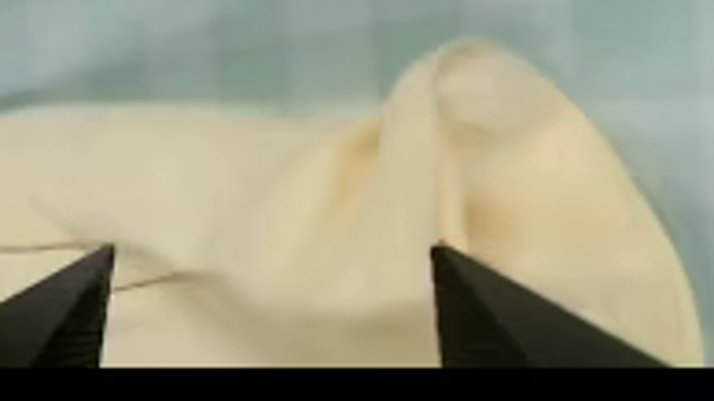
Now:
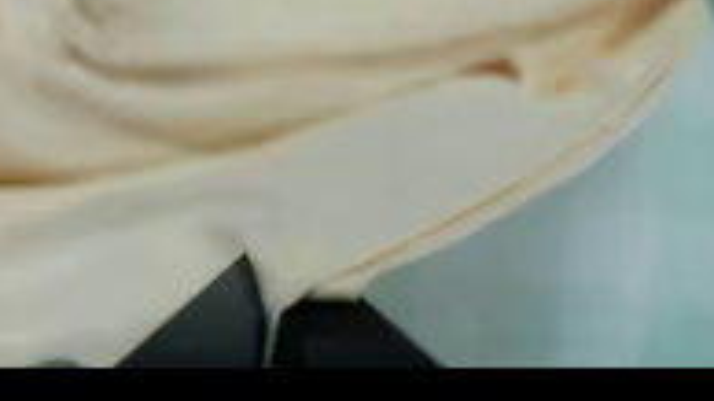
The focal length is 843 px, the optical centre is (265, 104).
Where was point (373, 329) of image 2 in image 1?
on the gripper
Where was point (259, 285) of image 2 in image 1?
on the gripper
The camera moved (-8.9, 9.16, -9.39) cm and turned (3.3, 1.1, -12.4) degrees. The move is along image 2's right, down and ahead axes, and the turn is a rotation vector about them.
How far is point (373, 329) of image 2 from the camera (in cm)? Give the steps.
In image 1: it moves with the camera, so can't triangulate
Estimated depth ≈ 14.6 cm
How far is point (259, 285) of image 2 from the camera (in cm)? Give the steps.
In image 1: it moves with the camera, so can't triangulate
Estimated depth ≈ 17.5 cm
